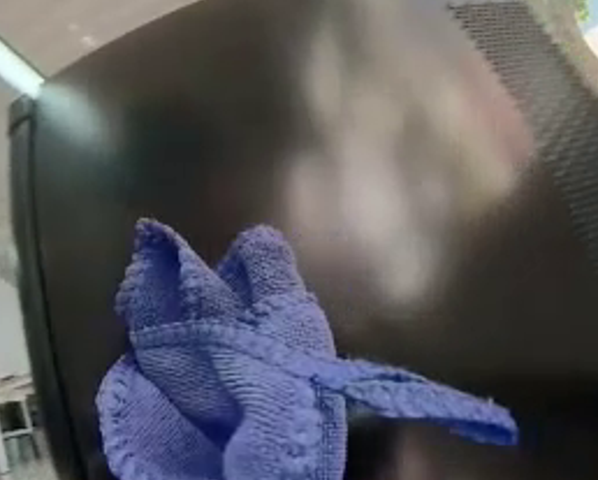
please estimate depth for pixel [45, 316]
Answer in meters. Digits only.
0.166
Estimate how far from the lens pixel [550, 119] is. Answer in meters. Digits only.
0.162
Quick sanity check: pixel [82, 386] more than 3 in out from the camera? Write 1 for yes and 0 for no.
1
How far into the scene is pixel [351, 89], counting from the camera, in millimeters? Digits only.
181
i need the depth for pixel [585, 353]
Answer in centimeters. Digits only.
12.7
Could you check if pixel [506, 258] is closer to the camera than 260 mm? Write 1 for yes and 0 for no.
1
